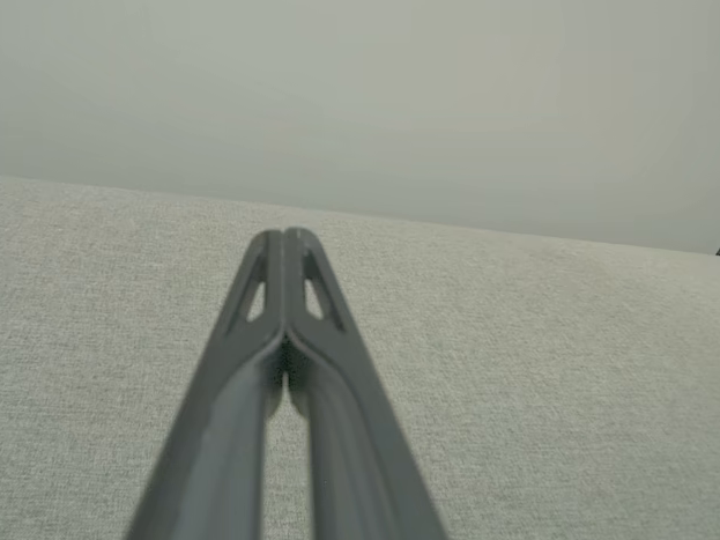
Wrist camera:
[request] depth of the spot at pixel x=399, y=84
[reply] The camera is 671 mm from the spot at pixel x=399, y=84.
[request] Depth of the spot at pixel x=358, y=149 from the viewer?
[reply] I'd say 712 mm.
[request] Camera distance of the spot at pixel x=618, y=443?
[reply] That's 338 mm.
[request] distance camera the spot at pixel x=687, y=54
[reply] 708 mm, roughly.
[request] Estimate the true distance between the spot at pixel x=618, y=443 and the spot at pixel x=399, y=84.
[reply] 466 mm or so.
